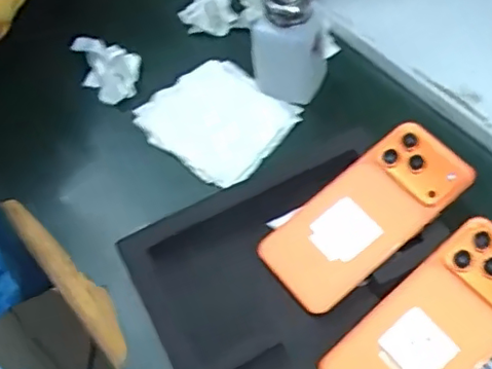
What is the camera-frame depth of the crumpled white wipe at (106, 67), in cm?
56.9
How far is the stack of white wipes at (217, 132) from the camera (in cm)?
55.5
